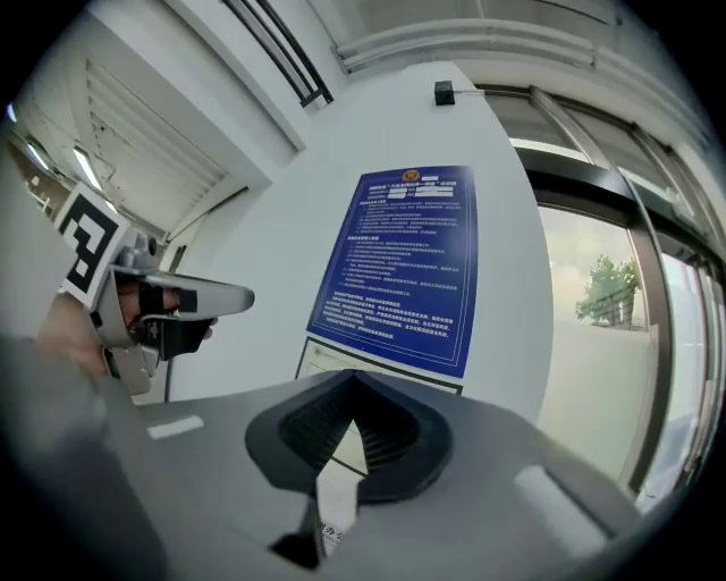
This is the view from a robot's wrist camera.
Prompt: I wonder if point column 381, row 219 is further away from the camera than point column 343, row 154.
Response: no

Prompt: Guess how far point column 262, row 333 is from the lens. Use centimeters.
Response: 40.7 centimeters

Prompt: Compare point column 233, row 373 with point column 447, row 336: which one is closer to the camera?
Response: point column 447, row 336

